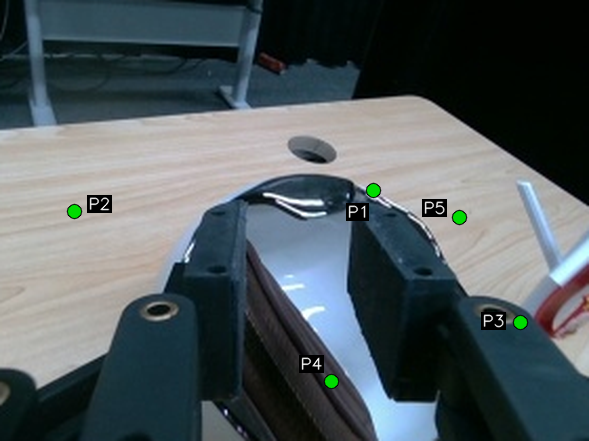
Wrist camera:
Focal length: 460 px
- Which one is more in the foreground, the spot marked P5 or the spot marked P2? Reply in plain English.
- The nearer to the camera, of the spot marked P5 and the spot marked P2, is the spot marked P2.
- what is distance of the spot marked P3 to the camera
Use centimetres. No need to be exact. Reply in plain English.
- The range from the camera to the spot marked P3 is 7 centimetres.
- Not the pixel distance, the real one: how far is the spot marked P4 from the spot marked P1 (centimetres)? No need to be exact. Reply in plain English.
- The real-world distance between the spot marked P4 and the spot marked P1 is approximately 32 centimetres.
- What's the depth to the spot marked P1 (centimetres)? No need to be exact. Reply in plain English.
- The distance from the camera to the spot marked P1 is 43 centimetres.
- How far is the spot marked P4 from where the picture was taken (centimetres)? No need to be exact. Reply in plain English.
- The picture puts the spot marked P4 at a depth of 12 centimetres.
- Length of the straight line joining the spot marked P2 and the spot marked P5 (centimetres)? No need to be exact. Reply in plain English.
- Straight-line distance, the spot marked P2 to the spot marked P5: 33 centimetres.
